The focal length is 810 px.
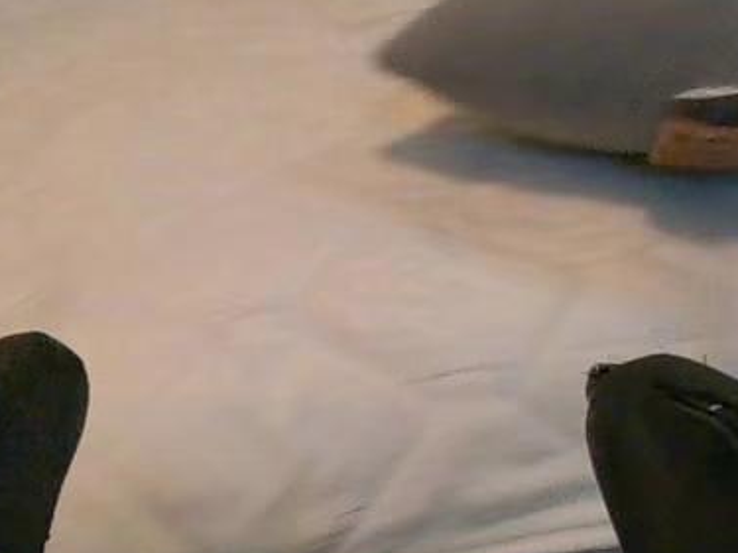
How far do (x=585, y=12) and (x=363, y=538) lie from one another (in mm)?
276

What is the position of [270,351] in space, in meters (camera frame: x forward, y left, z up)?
(0.382, 0.048, -0.037)

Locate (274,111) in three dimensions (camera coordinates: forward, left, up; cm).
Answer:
(58.5, 6.9, 11.9)

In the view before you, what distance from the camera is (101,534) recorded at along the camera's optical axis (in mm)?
322

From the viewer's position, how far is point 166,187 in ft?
1.677

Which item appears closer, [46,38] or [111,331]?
[111,331]

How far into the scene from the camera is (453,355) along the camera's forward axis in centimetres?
37.9

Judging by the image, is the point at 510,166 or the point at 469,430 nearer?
the point at 469,430

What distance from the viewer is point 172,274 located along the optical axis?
43.3 cm

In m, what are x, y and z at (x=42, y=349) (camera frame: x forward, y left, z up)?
(0.089, 0.038, -0.009)

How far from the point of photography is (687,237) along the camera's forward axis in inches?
16.91

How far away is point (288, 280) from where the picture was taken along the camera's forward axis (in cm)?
42.2

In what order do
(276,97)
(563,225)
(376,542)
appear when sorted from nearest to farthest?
1. (376,542)
2. (563,225)
3. (276,97)

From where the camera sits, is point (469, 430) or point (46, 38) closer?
point (469, 430)

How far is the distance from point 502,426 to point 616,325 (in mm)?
78

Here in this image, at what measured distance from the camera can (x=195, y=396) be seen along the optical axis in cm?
36.3

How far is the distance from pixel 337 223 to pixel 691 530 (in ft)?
1.272

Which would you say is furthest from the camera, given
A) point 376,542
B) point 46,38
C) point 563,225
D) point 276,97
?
point 46,38

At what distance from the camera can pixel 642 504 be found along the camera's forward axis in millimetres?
90

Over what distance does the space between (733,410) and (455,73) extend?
0.397 m

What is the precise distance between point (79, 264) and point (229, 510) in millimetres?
189

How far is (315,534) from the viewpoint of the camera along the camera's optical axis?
1.093 feet

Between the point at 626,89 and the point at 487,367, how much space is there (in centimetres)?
15.1
